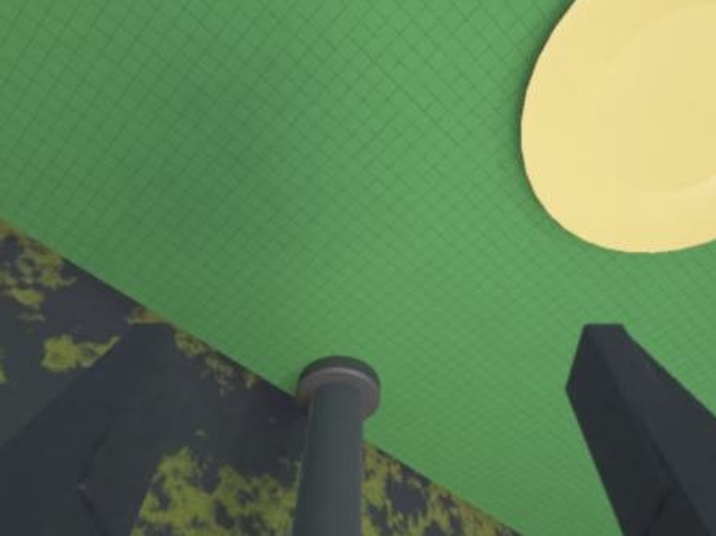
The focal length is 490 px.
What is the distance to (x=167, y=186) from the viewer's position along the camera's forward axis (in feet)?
1.369

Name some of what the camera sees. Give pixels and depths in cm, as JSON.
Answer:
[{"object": "plate", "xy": [700, 81], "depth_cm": 34.5}]

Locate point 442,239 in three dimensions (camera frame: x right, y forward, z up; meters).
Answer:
(0.077, 0.438, 0.026)

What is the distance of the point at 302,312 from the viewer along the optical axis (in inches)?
19.31

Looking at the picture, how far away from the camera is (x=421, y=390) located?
0.549m

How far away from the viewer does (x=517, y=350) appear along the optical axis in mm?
512

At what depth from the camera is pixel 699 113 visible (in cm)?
35.9

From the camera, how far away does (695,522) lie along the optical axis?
0.065 m

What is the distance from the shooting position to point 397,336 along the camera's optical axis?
505mm

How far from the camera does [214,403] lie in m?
0.542
